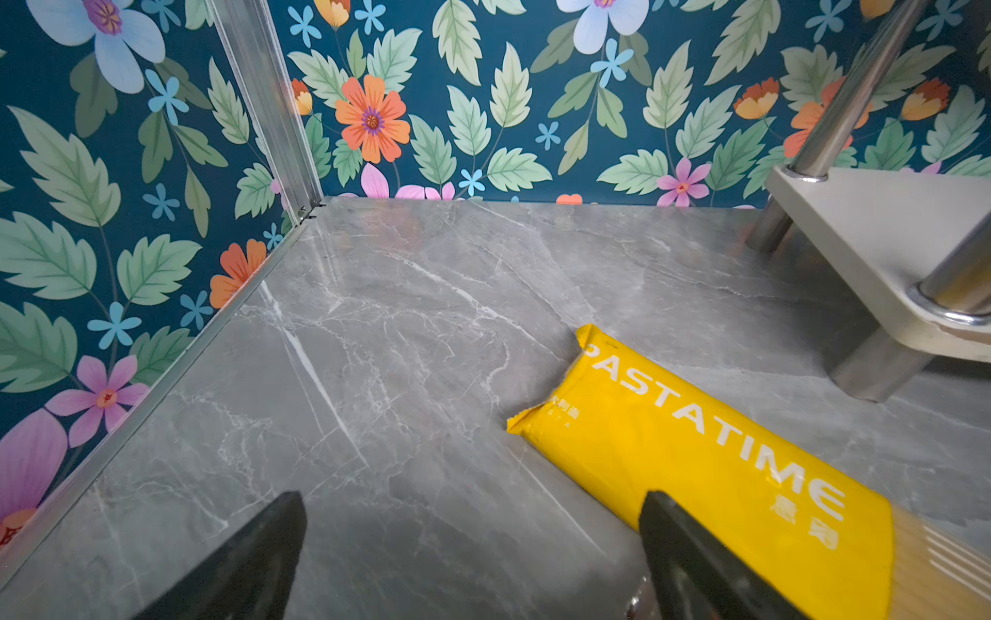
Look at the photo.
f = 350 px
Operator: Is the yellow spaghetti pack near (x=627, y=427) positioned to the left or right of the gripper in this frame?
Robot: Right
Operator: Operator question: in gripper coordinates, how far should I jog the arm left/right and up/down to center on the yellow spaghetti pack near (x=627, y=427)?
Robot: Right 7.8 centimetres and down 4.4 centimetres
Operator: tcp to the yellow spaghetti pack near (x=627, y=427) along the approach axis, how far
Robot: ~7.3 centimetres
